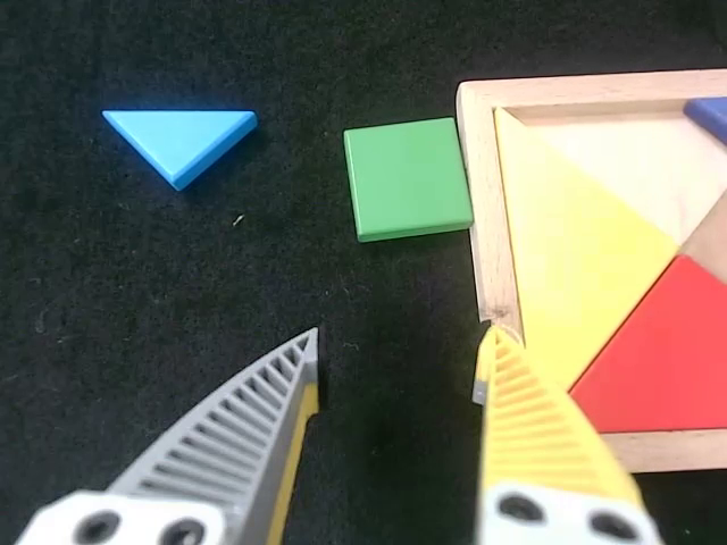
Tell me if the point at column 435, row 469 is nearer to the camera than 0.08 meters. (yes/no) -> no
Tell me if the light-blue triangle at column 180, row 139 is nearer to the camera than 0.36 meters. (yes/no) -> yes
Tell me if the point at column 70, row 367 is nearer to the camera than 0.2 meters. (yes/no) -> yes
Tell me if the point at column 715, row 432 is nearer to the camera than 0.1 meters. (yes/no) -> no
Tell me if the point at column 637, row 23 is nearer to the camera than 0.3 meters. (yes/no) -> yes
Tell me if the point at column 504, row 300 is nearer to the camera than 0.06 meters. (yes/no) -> no
